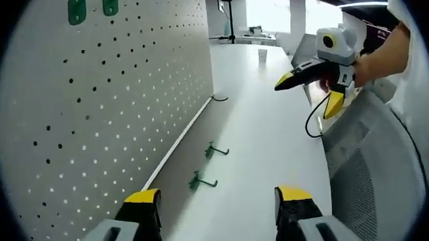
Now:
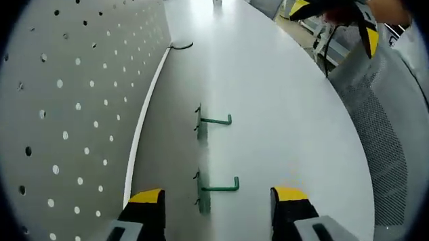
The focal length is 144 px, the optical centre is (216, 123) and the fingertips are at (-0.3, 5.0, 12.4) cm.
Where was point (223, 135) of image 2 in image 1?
[220, 159]
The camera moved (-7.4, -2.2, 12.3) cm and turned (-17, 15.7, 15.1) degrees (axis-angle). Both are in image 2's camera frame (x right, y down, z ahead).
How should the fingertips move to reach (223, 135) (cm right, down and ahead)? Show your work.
Same point in image 1: (220, 159)
Lens distortion: small
Corrected for the turn = (220, 159) rotated by (17, -15.7, -15.1) degrees = (184, 119)
Parallax in x = 184 − 223 = -39 px
Pixels from centre = 184 − 216 = -32 px
Depth = (focal length × move right − pixels from centre × move ahead) ÷ parallax = (144 × (-7.4) − (-32) × 12.3) ÷ (-39) = (-1065.6 − (-393.6)) ÷ (-39) = -672 ÷ (-39) = 17.2 cm
Right of the camera = (x − centre x) × depth ÷ focal length = (223 − 216) × 17.2 ÷ 144 = 0.8 cm
Down from the camera = (y − centre y) × depth ÷ focal length = (135 − 123) × 17.2 ÷ 144 = 1.4 cm
From the fingertips = (right, down, depth) − fingertips = (0.8, 1.4, 17.2) − (-0.3, 5.0, 12.4) = (1.1, -3.6, 4.8) cm
Between the fingers? no
